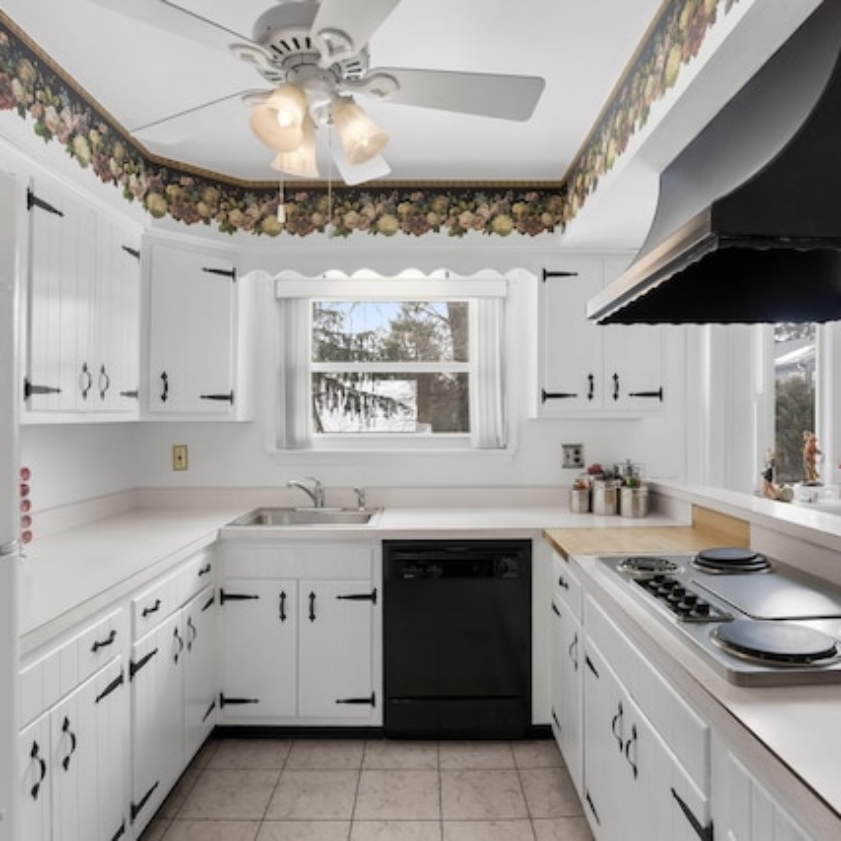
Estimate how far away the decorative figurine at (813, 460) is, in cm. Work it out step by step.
Opposite edges: (811, 430), (811, 483)
True span ≈ 27.6 cm
Apparent span = 483 − 430 = 53 px
Focal length ≈ 600 px
Distance = focal length × true span ÷ apparent span = 600 × 27.6 ÷ 53 = 312.5 cm
